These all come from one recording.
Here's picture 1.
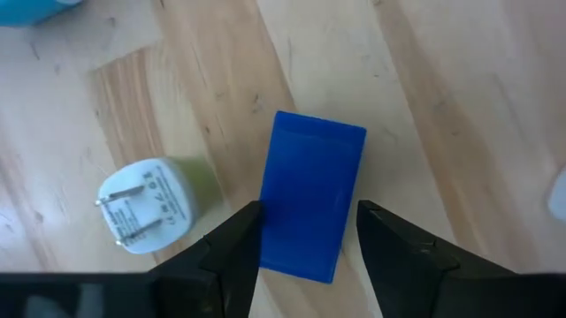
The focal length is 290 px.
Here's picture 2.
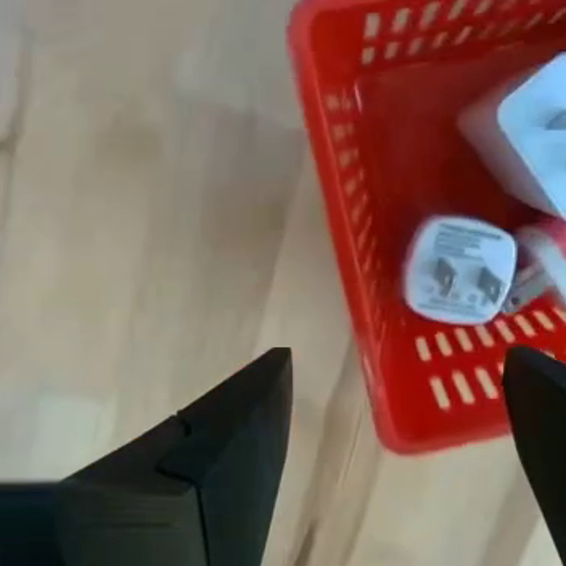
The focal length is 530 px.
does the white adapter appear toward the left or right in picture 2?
right

